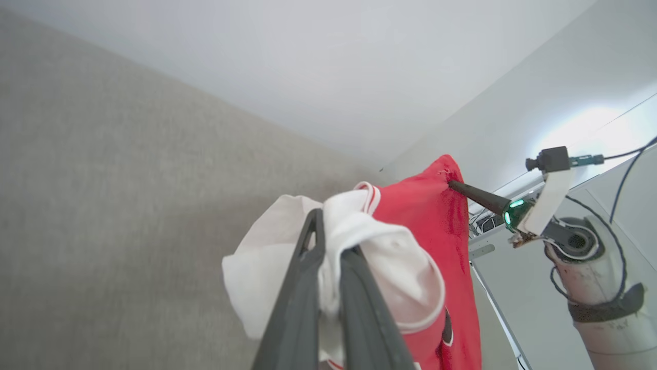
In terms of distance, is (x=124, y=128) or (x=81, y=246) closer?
(x=81, y=246)

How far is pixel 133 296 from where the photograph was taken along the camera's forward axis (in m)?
0.15

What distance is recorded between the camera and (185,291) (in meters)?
0.17

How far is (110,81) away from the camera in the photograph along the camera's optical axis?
23.1cm

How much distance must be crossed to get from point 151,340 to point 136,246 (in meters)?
0.06

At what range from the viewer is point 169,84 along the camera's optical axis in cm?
27.7

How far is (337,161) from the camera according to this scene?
405mm

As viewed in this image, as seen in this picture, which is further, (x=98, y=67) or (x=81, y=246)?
(x=98, y=67)

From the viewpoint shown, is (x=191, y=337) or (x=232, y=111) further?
(x=232, y=111)

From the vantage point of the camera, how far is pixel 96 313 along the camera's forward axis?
0.440 feet

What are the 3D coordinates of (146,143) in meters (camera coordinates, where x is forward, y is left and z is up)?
(0.215, 0.156, 0.030)

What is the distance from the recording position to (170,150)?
0.23 metres

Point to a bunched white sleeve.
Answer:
(390,257)

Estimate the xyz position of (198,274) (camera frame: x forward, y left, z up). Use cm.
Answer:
(17.8, 9.1, -6.9)

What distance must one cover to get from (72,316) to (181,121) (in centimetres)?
18.4

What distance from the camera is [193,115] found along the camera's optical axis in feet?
0.89

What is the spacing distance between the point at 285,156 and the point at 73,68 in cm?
21.8

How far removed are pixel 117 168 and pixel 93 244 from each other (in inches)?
2.44
